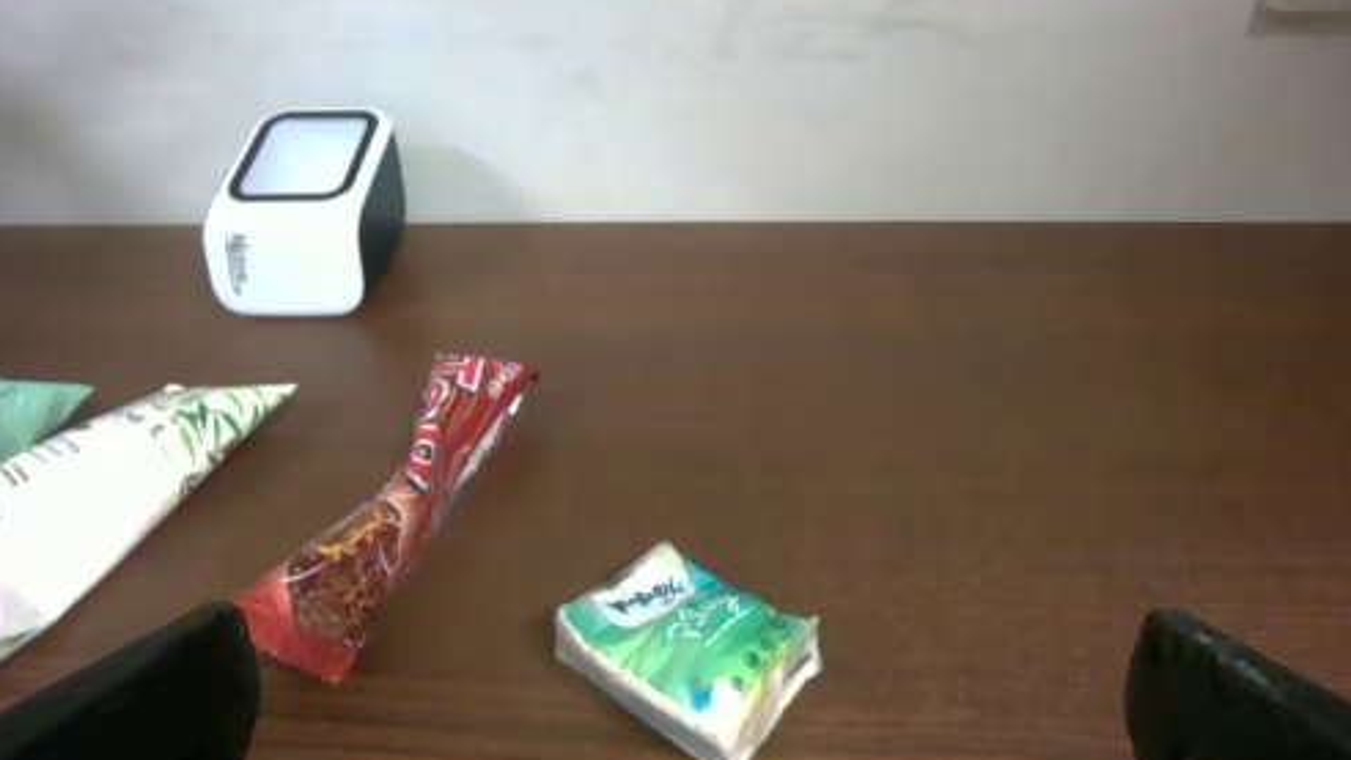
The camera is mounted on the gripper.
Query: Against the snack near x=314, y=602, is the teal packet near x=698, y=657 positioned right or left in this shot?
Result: right
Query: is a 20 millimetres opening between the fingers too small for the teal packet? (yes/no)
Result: yes
